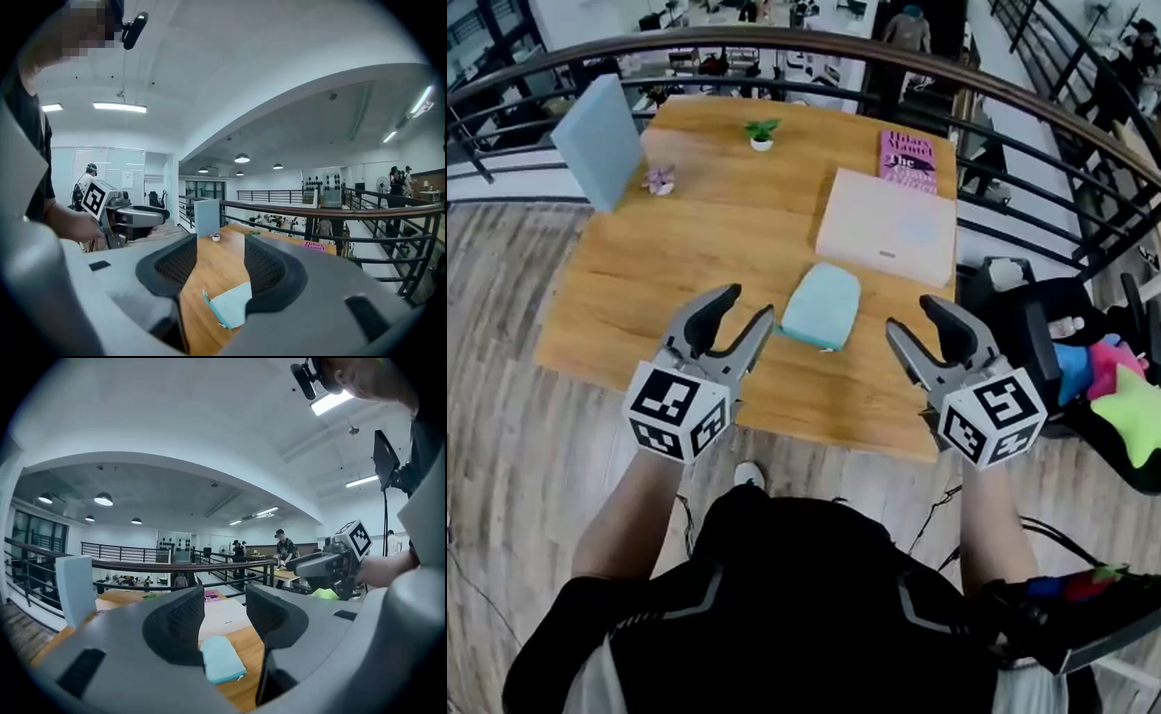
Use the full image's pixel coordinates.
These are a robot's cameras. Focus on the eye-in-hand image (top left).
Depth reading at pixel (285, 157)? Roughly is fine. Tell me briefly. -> Roughly 5.5 m from the viewpoint.
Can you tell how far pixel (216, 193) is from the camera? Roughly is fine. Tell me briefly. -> 7.0 m, roughly.
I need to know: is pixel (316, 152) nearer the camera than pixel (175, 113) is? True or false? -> false
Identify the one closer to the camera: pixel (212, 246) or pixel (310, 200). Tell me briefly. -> It's pixel (212, 246).
